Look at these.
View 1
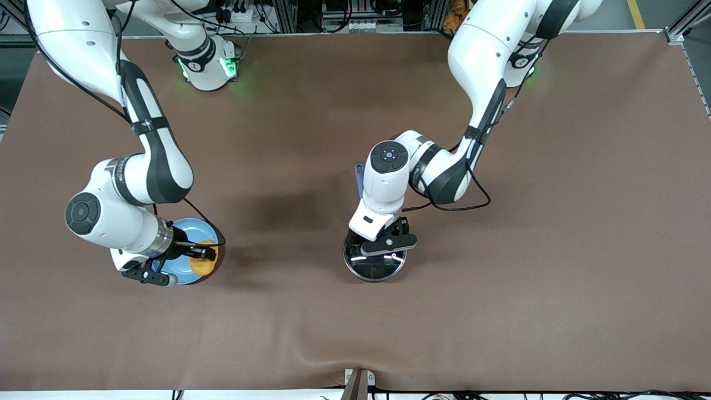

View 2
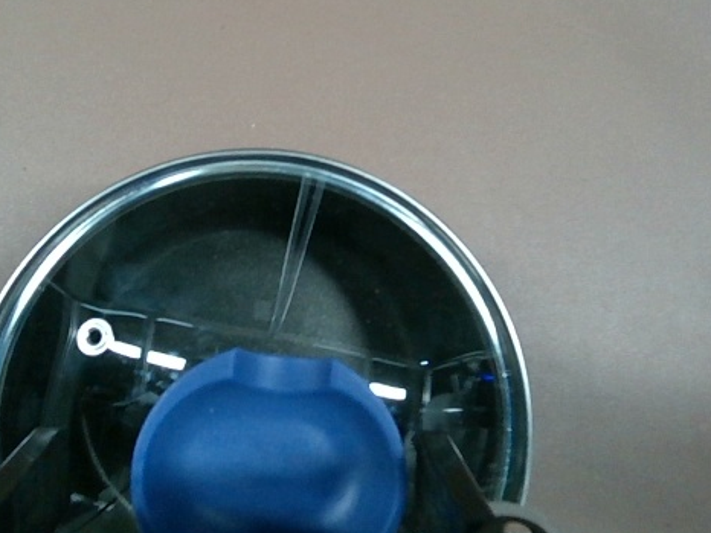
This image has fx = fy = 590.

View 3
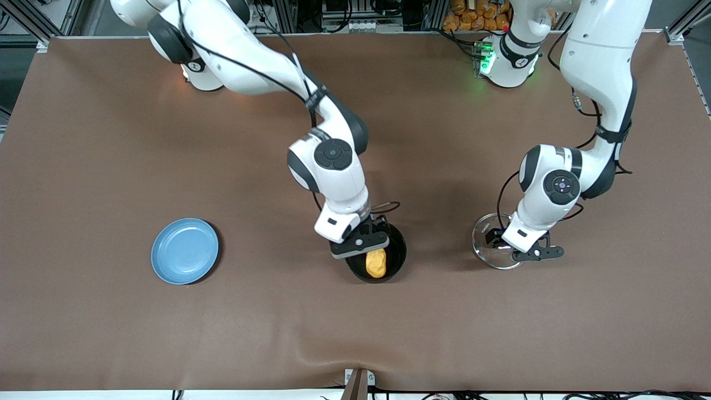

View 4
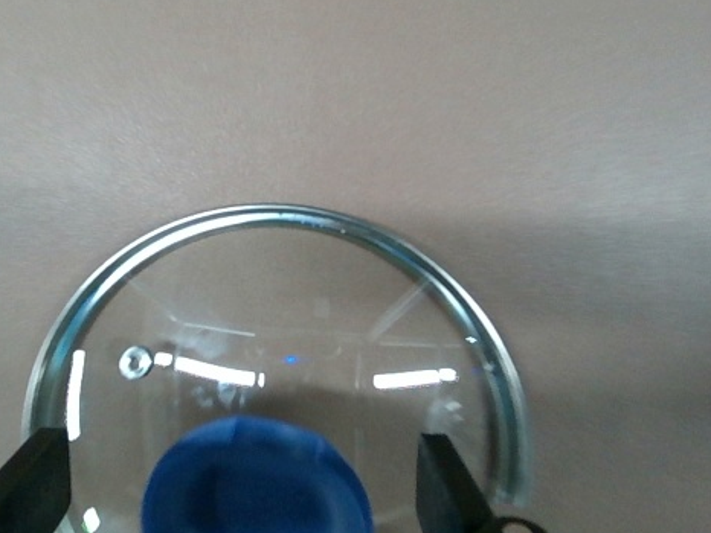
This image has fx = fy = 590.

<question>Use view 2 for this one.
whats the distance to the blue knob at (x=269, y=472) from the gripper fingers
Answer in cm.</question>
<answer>The fingertips are 4.1 cm from the blue knob at (x=269, y=472).</answer>
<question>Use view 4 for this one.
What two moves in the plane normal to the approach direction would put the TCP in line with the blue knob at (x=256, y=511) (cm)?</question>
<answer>Correction is 0.4 cm to the right and 1.2 cm down.</answer>
